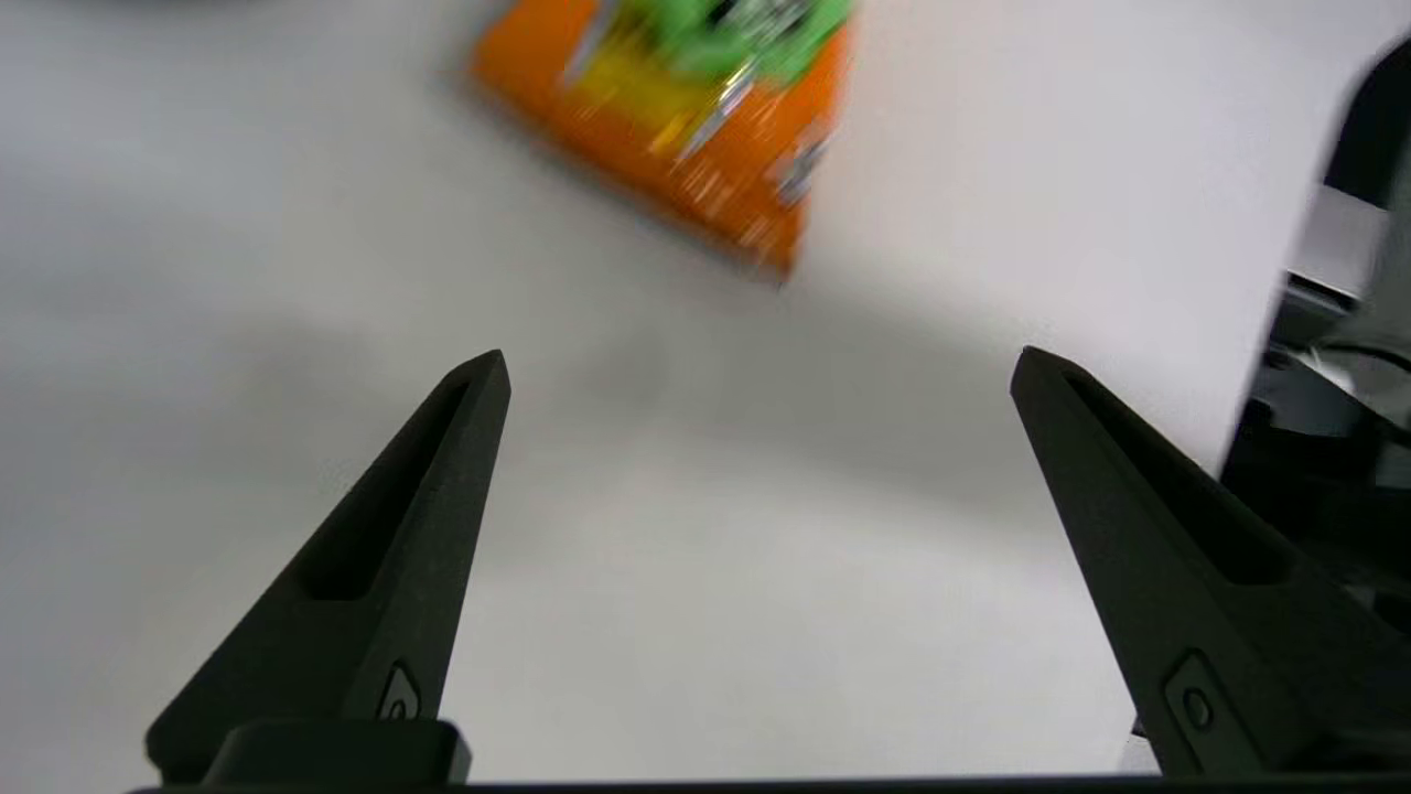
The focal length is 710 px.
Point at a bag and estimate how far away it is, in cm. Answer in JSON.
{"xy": [682, 110], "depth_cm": 21.0}
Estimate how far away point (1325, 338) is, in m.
0.26
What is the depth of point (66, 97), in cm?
20.6
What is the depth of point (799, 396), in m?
0.23
